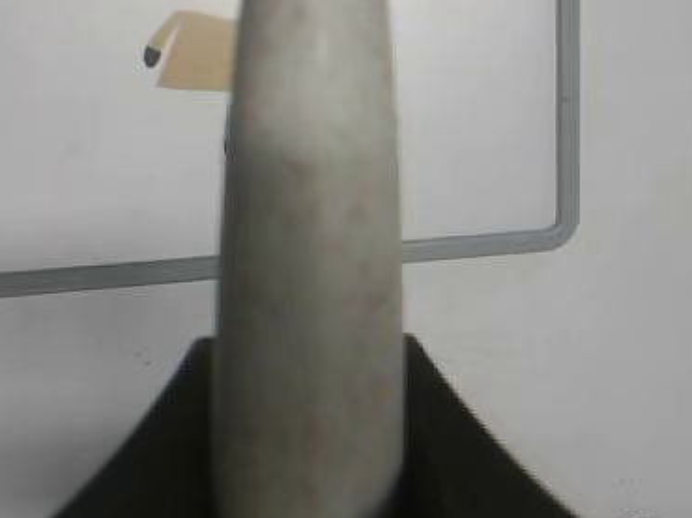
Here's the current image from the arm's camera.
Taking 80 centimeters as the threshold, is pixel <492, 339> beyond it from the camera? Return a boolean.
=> False
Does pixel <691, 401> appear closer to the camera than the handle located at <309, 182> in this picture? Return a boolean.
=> False
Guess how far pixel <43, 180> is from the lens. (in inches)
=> Maybe 11.8 inches.
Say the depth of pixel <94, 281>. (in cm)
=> I'd say 30.9 centimeters.
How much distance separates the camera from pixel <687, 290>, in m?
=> That's 0.345 meters.
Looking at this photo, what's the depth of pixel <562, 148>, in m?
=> Pixel <562, 148> sits about 0.325 meters away.
